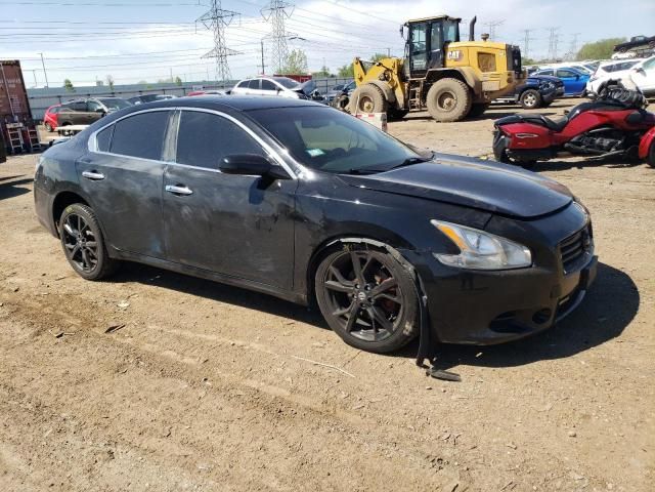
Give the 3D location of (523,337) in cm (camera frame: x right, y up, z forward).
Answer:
(111, -52, 316)

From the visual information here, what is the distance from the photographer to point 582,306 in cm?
389

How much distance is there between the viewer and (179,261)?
4.25 m

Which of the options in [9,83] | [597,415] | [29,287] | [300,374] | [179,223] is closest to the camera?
[597,415]

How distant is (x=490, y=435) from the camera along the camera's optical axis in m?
2.66

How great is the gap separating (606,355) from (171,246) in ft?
10.1

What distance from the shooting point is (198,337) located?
3869 millimetres

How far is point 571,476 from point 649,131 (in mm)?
7890

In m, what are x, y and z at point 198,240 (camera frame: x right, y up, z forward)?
(-0.95, 0.04, 4.07)

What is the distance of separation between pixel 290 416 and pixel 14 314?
280cm

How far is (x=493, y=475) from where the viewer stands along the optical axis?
7.88ft

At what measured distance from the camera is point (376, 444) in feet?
8.72

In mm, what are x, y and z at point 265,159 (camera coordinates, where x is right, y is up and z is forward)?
(-408, 570, 3664)

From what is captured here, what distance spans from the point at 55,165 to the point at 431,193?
3.57 meters

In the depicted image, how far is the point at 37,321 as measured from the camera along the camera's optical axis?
4.30 meters

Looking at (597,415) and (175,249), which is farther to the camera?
(175,249)

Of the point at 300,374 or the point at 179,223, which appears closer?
the point at 300,374

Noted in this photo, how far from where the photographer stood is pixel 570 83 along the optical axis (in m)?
28.3

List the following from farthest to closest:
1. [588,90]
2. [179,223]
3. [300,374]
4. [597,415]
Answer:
[588,90] → [179,223] → [300,374] → [597,415]

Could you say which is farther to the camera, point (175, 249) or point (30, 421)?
point (175, 249)

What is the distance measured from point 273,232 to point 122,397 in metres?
1.35

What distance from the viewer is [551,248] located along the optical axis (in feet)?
10.2

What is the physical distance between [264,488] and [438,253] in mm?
1502
